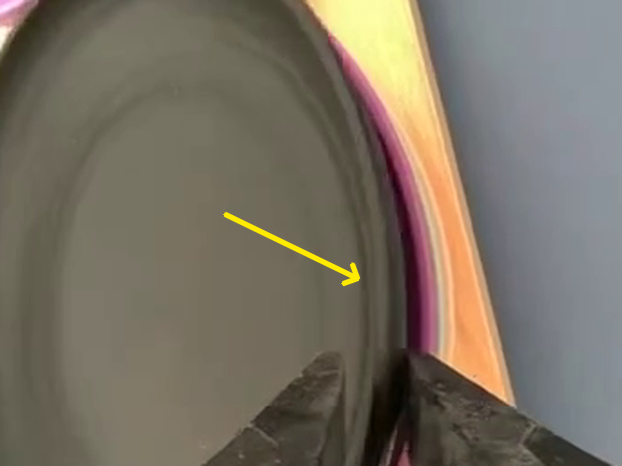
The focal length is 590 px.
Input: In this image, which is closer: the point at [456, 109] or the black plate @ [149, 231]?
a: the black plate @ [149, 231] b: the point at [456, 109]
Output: a
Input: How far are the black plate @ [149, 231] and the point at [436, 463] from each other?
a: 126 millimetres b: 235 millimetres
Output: a
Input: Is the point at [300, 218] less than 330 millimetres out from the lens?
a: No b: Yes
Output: b
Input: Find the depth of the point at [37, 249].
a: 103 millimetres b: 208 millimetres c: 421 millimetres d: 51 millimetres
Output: b
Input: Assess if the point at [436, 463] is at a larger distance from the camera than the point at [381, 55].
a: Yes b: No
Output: b
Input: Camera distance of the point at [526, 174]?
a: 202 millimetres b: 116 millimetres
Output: a
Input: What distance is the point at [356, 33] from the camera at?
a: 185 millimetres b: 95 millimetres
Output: a
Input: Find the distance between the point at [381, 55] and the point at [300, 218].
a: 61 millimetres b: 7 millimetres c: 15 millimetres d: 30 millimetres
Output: a
